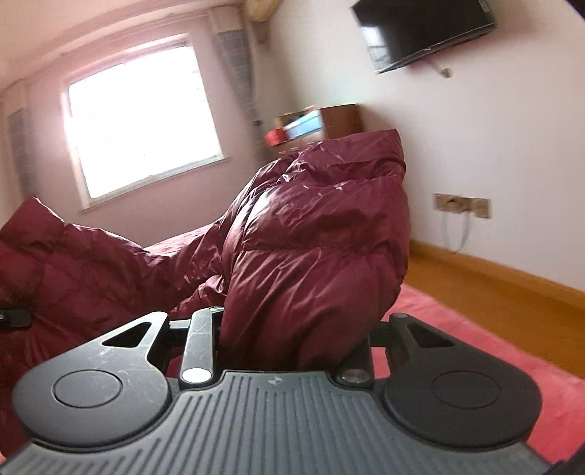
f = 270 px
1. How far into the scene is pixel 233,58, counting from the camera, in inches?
Approximately 74.9 in.
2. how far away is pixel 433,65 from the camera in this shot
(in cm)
About 85.2 cm from the camera.
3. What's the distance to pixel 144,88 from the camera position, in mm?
Maybe 1872 mm.
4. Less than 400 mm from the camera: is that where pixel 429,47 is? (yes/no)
no
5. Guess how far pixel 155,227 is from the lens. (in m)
About 2.091 m.
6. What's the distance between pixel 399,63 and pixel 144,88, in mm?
~2090 mm
